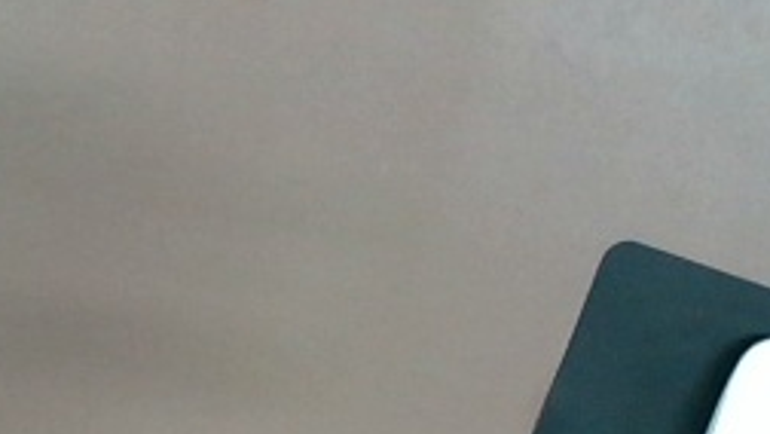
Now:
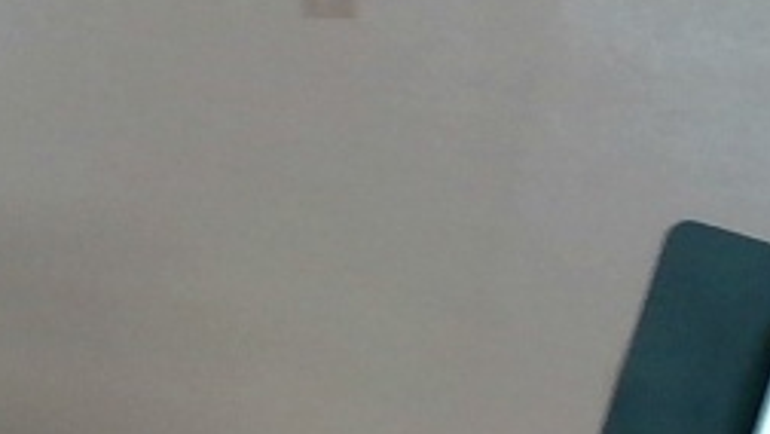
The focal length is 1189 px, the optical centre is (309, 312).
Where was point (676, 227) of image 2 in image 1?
[615, 248]
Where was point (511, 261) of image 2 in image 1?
[431, 276]
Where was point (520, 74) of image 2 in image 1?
[450, 70]
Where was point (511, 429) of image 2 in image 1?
out of view
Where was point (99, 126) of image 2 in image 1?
out of view
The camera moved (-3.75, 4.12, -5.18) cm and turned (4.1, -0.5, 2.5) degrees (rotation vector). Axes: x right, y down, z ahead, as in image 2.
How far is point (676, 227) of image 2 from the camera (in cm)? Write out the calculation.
Match in image 1: (615, 248)
Lens distortion: small
Without the rotation = (615, 248) rotated by (-4.1, 0.5, -2.5) degrees = (624, 320)
Parallax in y = 320 − 227 = 93 px
Pixels from centre = 320 − 312 = 8 px
Depth = (focal length × move down − pixels from centre × move ahead) / parallax = (1189 × 4.12 − 8 × (-5.18)) / 93 = (4898.68 − (-41.44)) / 93 = 4940.12 / 93 = 53.1 cm
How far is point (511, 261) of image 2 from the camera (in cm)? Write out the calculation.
Match in image 1: (431, 276)
Lens distortion: small
Without the rotation = (431, 276) rotated by (-4.1, 0.5, -2.5) degrees = (442, 356)
Parallax in y = 356 − 261 = 95 px
Pixels from centre = 356 − 312 = 44 px
Depth = (focal length × move down − pixels from centre × move ahead) / parallax = (1189 × 4.12 − 44 × (-5.18)) / 95 = (4898.68 − (-227.92)) / 95 = 5126.6 / 95 = 54.0 cm
